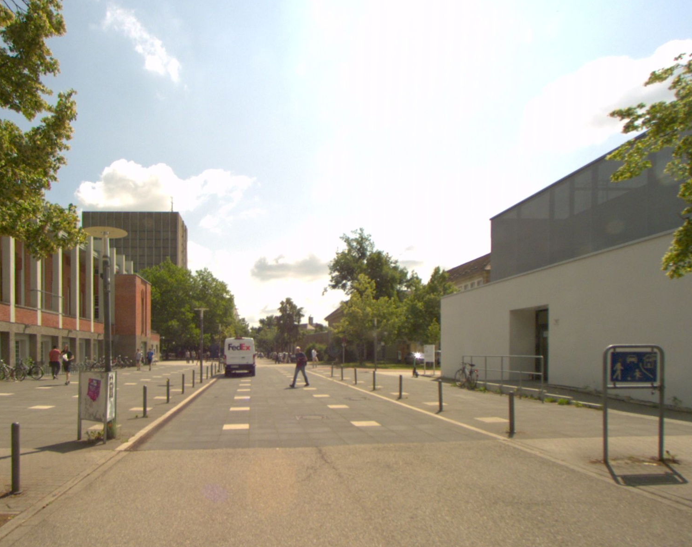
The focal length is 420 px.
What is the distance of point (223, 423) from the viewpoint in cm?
937

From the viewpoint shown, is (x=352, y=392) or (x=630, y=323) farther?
(x=352, y=392)

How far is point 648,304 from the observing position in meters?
12.9

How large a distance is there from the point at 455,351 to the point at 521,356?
4.73 meters

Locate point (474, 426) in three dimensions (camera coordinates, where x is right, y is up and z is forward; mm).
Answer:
(2693, -3318, 9336)

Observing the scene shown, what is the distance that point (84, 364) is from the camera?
2724 centimetres

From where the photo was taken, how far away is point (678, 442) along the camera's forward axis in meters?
8.13

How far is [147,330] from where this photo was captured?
41.6 meters

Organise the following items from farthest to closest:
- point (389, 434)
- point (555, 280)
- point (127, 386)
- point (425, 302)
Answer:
point (425, 302), point (127, 386), point (555, 280), point (389, 434)

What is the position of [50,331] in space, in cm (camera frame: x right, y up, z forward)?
(-1922, -347, 2416)

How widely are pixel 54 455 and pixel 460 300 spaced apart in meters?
19.9

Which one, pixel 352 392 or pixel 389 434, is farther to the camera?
pixel 352 392

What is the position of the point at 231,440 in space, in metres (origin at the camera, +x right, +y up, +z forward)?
(-2.25, -3.22, 7.60)

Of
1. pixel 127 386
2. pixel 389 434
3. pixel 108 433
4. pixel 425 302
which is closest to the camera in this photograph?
pixel 108 433

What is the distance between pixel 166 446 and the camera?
6.87 meters

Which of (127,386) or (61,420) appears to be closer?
(61,420)

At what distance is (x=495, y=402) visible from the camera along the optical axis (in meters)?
13.6

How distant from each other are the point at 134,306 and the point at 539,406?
36.1 m

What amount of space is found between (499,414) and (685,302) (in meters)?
5.02

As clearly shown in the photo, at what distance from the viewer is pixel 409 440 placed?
792cm

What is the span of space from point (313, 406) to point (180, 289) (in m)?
66.9

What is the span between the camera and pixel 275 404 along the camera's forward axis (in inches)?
509

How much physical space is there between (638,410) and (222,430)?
10.4m
